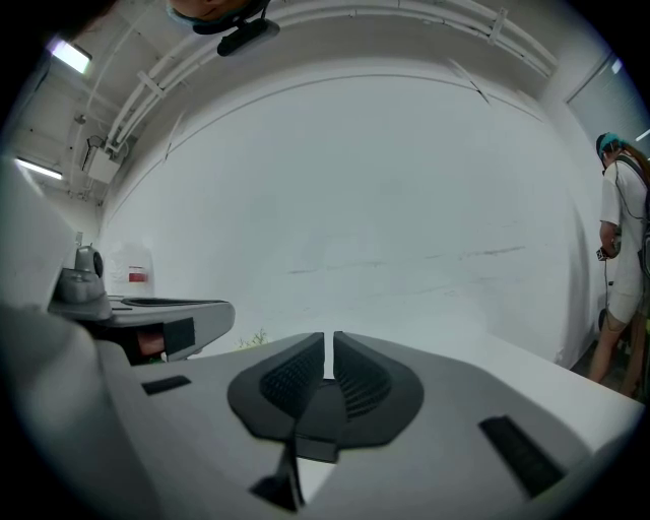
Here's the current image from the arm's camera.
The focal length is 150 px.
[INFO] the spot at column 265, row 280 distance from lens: 540 millimeters.
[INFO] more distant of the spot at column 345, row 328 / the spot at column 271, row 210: The spot at column 271, row 210.
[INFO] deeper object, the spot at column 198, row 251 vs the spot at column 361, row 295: The spot at column 198, row 251.
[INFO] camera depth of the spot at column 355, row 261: 488 millimeters.
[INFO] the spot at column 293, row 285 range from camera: 520 millimeters.
